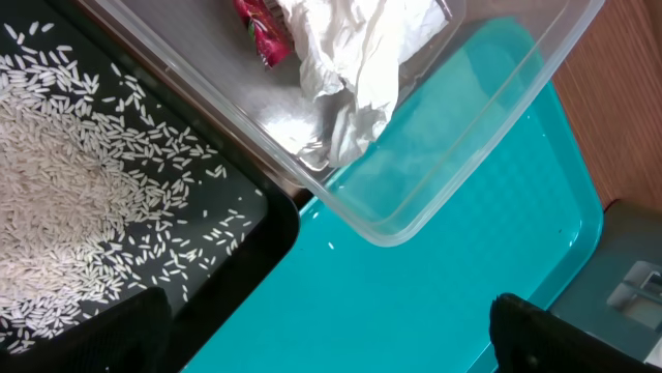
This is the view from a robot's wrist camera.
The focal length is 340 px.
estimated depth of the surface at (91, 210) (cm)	19.6
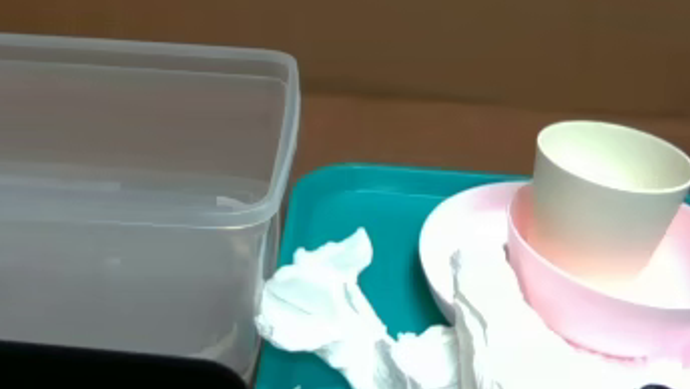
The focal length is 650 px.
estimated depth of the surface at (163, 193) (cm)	43.3
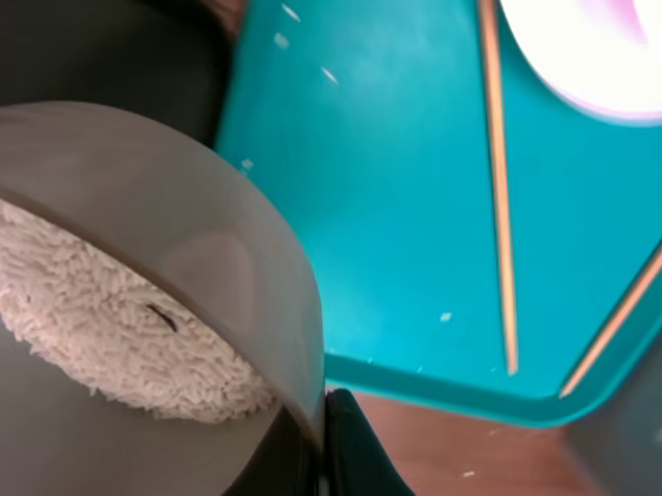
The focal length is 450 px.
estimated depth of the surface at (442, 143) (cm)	24.8
